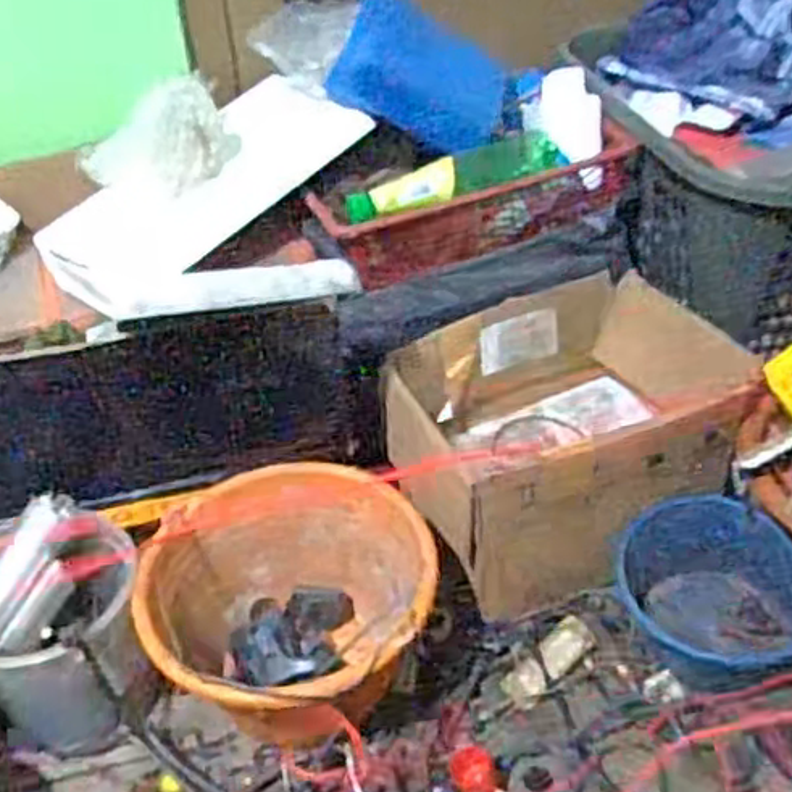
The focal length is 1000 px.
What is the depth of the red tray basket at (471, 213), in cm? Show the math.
Opposite edges: (316, 222), (636, 146)
True size ≈ 34.1 cm
Size in pixels = √((636 − 316)² + (222 − 146)²) = 329 px
Depth = focal length × true size / size in pixels = 1000 × 34.1 / 329 = 103.6 cm
